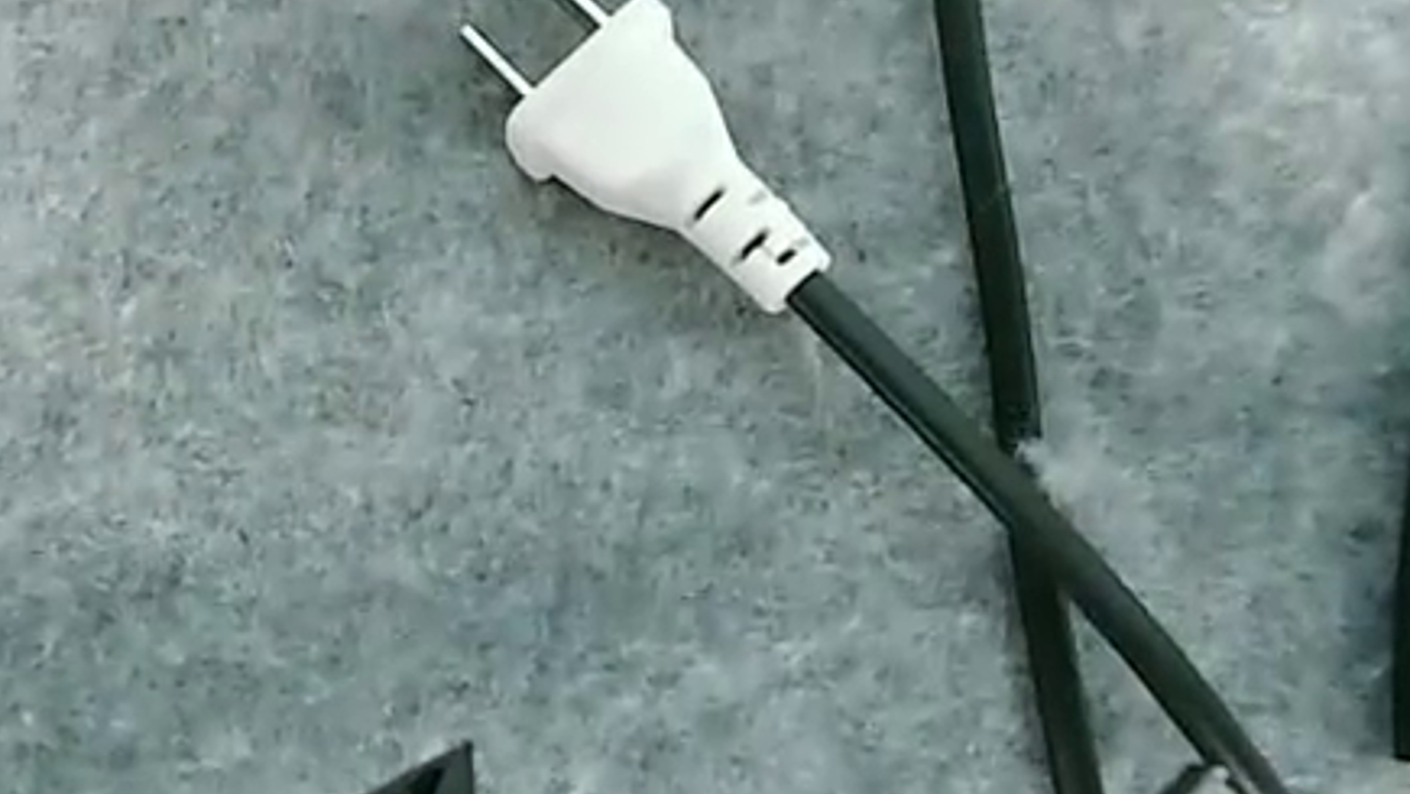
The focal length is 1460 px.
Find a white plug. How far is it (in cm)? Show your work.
Pixel: (627, 118)
Opposite edges: (574, 190), (715, 97)
Apparent size = sqrt((715 - 574)^2 + (190 - 97)^2) = 169 px
Actual size ≈ 1.9 cm
Distance from the camera = focal length * actual size / apparent size = 1460 * 1.9 / 169 = 16.4 cm
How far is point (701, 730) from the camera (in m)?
0.172
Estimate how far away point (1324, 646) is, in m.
0.171
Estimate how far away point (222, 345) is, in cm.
18.0
